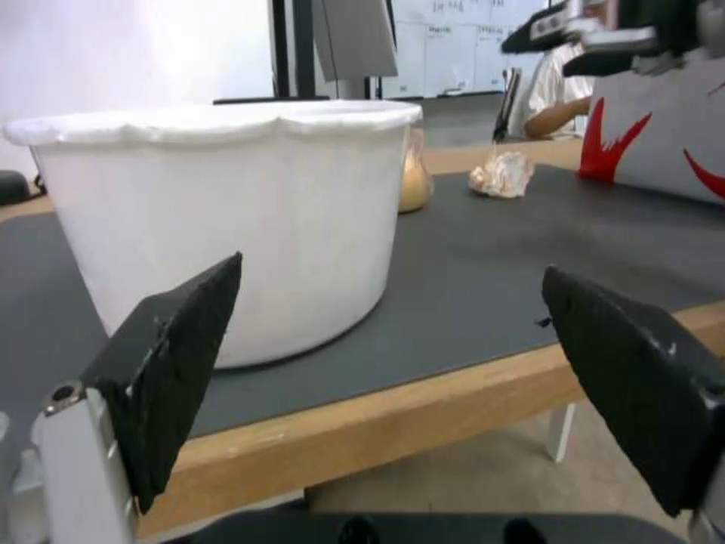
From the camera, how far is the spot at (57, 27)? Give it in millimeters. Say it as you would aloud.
six hundred twenty-one millimetres

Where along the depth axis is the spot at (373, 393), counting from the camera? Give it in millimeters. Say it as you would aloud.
one hundred seventy-two millimetres

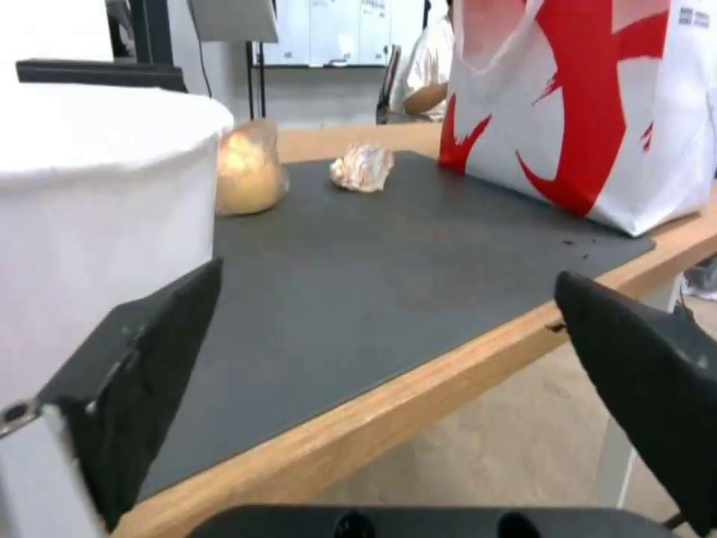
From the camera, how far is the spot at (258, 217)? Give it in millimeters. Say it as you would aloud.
three hundred sixty-one millimetres

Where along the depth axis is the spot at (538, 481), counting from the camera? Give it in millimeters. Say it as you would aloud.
one thousand one hundred forty-three millimetres

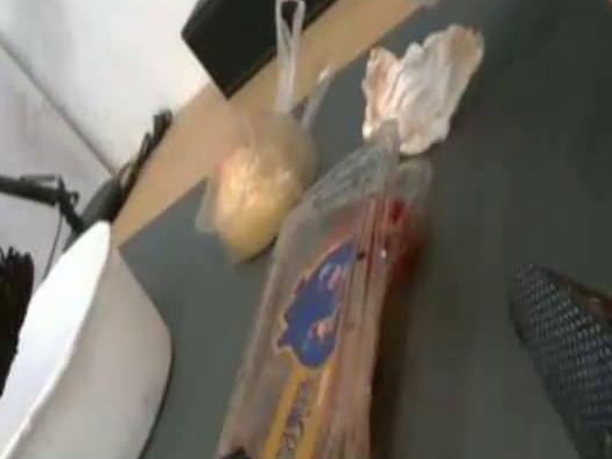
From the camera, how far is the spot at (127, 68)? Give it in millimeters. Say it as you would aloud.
nine hundred seventy-nine millimetres

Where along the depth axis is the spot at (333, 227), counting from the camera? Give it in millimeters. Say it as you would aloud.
three hundred thirty-three millimetres

